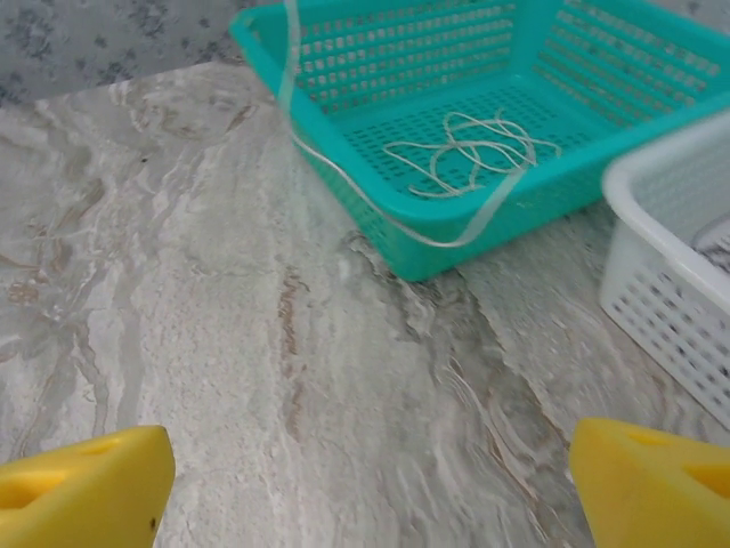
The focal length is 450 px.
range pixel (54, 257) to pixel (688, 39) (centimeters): 52.6
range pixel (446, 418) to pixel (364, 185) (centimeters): 14.4
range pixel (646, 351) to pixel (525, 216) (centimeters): 11.9
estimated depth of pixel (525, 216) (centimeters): 29.7
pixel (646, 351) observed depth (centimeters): 29.1
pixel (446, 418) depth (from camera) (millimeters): 263
